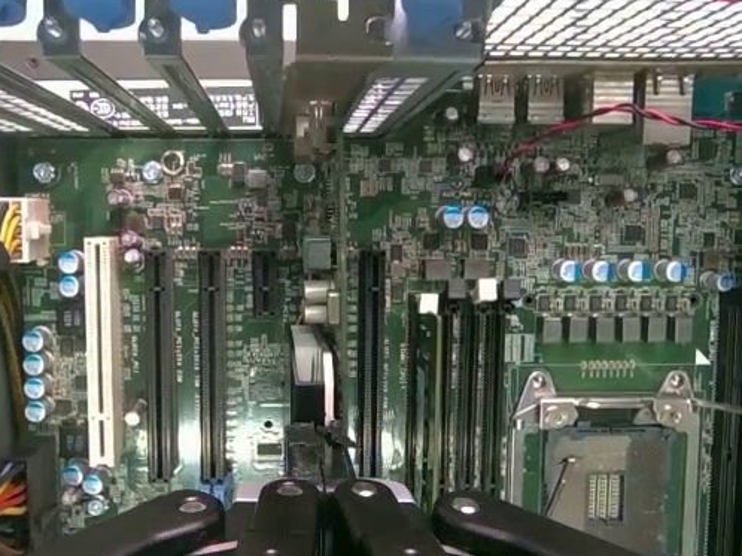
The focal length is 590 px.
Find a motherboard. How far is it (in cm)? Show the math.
Pixel: (514, 319)
Edges: (25, 303), (716, 347)
Size in pixels = √((716 − 25)² + (347 − 303)²) = 692 px
True size ≈ 27.4 cm
Distance = focal length × true size ÷ size in pixels = 590 × 27.4 ÷ 692 = 23.4 cm
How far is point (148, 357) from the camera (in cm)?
22.8
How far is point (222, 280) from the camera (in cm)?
22.7
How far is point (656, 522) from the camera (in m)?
0.234
